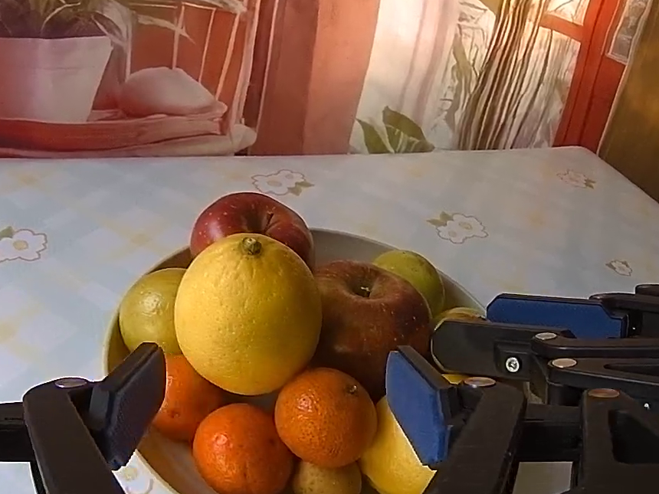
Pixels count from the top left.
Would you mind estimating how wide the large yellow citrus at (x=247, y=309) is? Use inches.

2.1 in

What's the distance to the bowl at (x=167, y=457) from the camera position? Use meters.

0.207 m

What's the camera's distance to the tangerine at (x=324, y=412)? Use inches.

7.5 in

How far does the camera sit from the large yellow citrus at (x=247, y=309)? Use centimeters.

19.2 cm

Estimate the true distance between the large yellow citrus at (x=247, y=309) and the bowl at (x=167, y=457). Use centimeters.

7.2 cm

